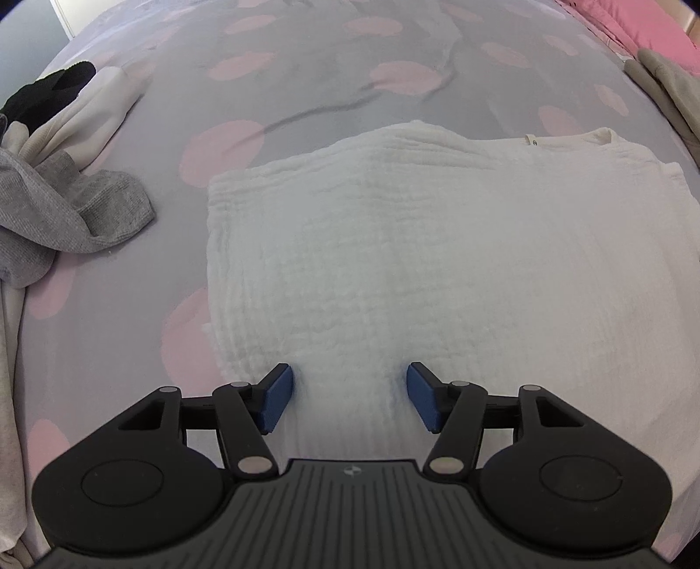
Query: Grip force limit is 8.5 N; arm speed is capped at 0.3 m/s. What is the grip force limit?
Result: 8.5 N
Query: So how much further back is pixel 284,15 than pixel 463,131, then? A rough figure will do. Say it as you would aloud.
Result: Ten centimetres
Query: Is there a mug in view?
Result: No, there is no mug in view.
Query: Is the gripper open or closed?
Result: It's open
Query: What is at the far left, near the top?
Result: A pile of black, white and grey fabric
